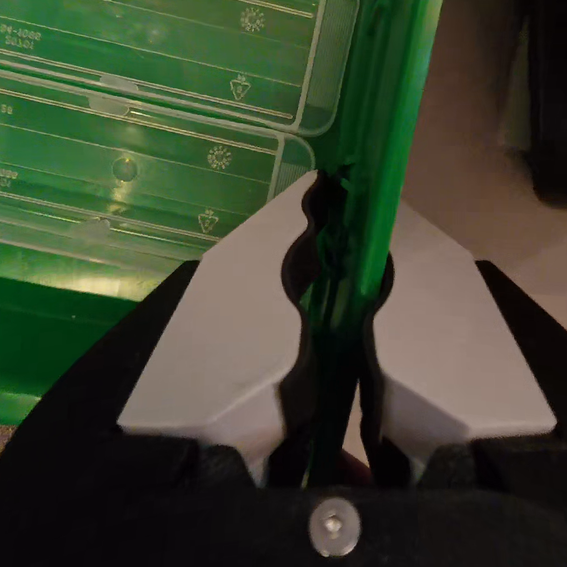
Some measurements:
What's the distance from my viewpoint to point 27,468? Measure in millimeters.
67mm
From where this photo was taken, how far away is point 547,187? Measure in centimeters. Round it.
16cm
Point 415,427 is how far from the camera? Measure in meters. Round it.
0.07m
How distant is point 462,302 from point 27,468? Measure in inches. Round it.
3in
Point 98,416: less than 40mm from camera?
no
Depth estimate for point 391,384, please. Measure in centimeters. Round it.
7cm
